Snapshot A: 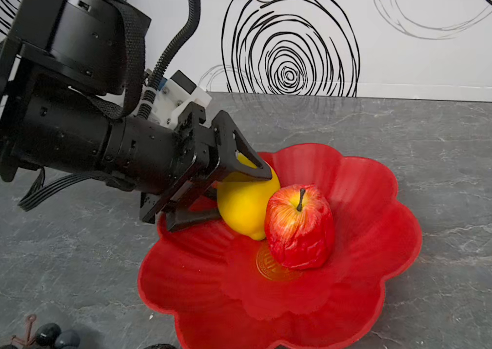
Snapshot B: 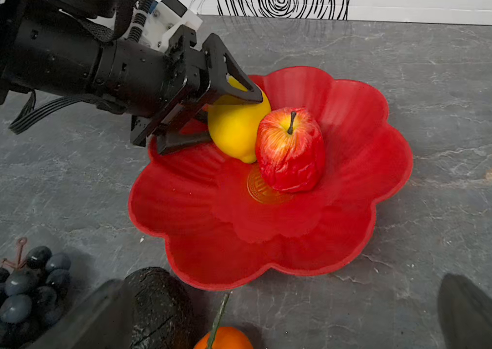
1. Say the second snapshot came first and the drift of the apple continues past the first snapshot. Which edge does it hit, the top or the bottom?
the bottom
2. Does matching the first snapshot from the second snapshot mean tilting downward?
no
